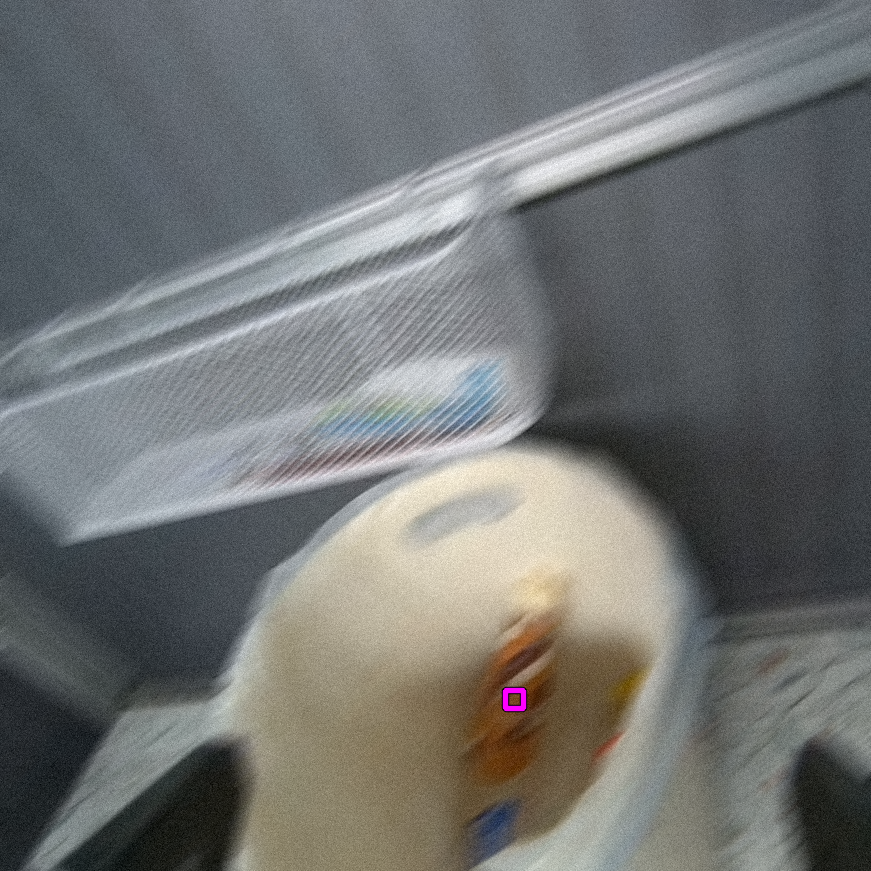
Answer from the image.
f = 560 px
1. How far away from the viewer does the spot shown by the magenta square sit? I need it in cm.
44.8 cm
